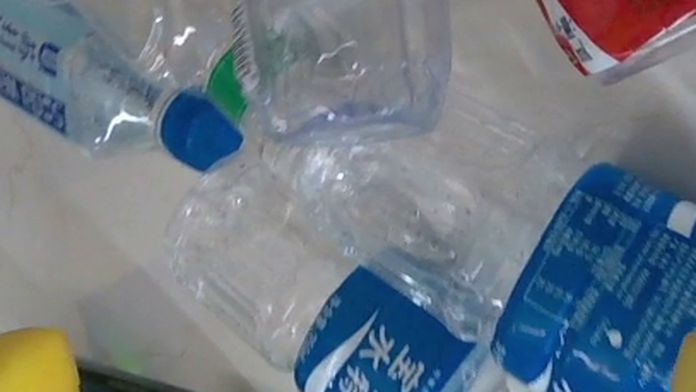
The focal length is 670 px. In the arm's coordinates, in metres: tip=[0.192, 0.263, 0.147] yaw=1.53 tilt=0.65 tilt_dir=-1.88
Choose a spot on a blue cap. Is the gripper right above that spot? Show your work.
Blue cap: pixel (200, 134)
Spot straight below the gripper: (611, 158)
Offset right in the image ≈ -0.157 m
Offset up in the image ≈ -0.022 m, after correcting for the viewing angle (in raw pixels, the point is above the landing spot)
Image right, in the arm's axes = (cos(yaw), sin(yaw)) = (cos(1.53), sin(1.53)) = (0.041, 0.999)
Image up, in the arm's axes = (-sin(yaw), cos(yaw)) = (-0.999, 0.041)
Move = offset right * image right + offset up * image up = -0.157 * (0.041, 0.999) + (-0.022) * (-0.999, 0.041) = (0.016, -0.158) m
Goal = tip + move = (0.192, 0.263) + (0.016, -0.158) = (0.208, 0.105) m
Length of the move = sqrt(0.016^2 + (-0.158)^2) = 0.159 m
Lined up (within 0.02 m)? 0.159 >= 0.02, so no
